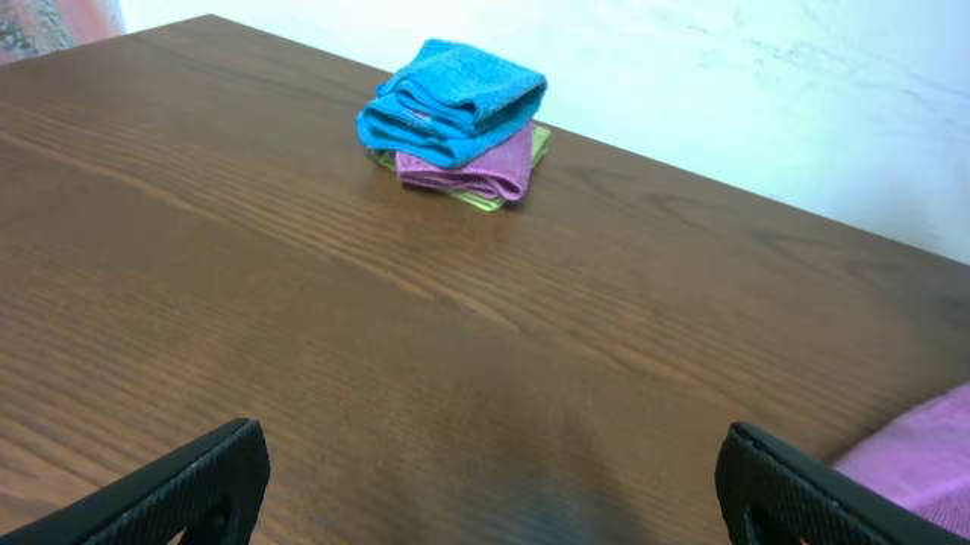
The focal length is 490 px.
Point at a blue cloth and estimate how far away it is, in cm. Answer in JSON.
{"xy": [459, 99], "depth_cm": 38.4}
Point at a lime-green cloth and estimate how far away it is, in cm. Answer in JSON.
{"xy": [490, 205], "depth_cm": 42.2}
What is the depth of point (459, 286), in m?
0.347
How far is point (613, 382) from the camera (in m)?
0.312
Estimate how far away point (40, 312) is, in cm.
26.1
